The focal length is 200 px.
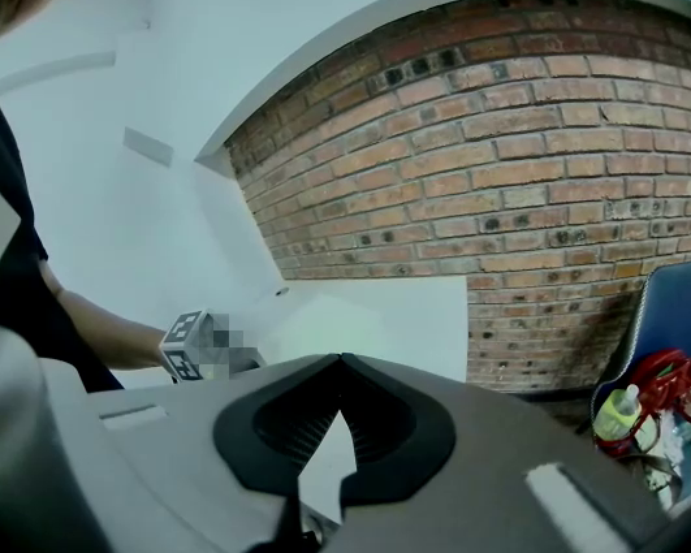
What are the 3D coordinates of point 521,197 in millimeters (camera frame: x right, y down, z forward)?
(420, -180, 350)

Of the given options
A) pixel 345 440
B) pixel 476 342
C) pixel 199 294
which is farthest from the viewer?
pixel 199 294

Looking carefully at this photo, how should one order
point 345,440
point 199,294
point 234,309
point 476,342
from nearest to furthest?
point 345,440 → point 476,342 → point 199,294 → point 234,309

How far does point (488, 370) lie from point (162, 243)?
4.793 ft

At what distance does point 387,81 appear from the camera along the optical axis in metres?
0.335

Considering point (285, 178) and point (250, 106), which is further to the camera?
point (285, 178)

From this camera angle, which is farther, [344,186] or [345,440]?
[344,186]

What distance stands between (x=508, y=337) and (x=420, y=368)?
1.574 feet

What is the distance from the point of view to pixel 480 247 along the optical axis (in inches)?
18.36

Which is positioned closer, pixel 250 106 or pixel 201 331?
pixel 201 331

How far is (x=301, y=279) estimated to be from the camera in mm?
892

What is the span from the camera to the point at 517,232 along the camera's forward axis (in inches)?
15.64

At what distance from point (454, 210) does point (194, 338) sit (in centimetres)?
58.1

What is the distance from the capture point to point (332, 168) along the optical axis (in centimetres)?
53.4

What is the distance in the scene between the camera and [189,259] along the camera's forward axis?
0.710 meters

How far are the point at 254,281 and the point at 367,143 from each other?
732 mm

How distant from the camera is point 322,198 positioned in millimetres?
609

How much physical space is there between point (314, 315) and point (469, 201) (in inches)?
21.86

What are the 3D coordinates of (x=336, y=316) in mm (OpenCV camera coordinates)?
(-27, 122, 587)

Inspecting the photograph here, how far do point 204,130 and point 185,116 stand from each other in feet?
0.551

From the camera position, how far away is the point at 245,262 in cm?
81.6

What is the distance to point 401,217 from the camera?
52.8 centimetres

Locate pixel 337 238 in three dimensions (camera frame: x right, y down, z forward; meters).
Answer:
(-0.027, -0.131, 0.671)
